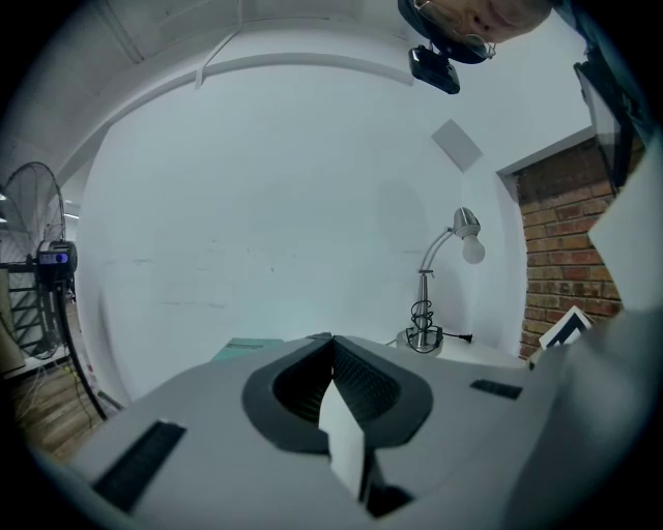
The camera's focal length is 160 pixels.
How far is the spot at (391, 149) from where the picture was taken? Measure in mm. Depth: 512 millimetres.
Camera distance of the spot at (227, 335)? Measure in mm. Its depth is about 417 millimetres.
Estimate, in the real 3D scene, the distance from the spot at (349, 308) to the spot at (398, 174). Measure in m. approx 0.51 metres
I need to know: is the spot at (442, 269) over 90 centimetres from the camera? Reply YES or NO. NO.
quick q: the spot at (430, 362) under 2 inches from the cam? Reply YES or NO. NO.
